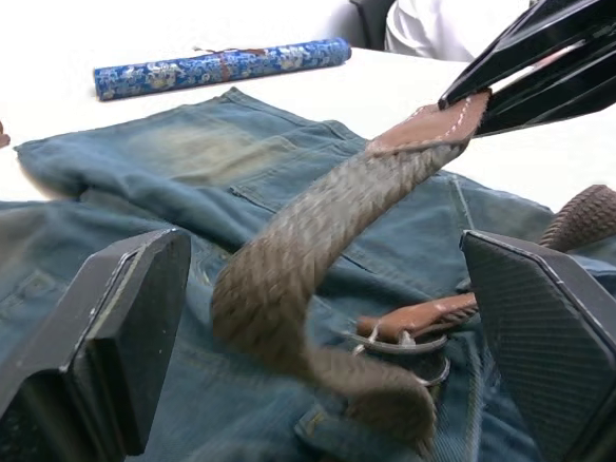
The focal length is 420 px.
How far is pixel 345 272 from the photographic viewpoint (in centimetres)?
24.2

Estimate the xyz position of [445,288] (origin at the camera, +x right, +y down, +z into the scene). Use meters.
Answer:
(0.078, 0.033, 0.236)

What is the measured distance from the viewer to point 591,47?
5.08 inches

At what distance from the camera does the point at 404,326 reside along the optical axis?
19.1cm

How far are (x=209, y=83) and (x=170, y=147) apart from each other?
0.852ft

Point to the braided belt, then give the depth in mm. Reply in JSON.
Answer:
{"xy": [308, 236], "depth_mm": 96}

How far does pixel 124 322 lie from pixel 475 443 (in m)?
0.150

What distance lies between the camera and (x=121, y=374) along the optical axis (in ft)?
0.201

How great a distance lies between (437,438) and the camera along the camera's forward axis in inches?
6.32

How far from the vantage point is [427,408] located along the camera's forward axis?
0.495 ft

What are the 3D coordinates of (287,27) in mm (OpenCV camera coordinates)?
(-43, -424, 860)

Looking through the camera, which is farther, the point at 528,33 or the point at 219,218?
the point at 219,218

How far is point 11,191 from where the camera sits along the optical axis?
0.361m

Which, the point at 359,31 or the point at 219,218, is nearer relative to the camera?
the point at 219,218

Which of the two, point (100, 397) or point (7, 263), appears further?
point (7, 263)

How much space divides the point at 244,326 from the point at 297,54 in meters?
0.681

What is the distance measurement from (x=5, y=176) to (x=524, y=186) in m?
0.480

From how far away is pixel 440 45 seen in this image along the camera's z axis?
2.921 feet
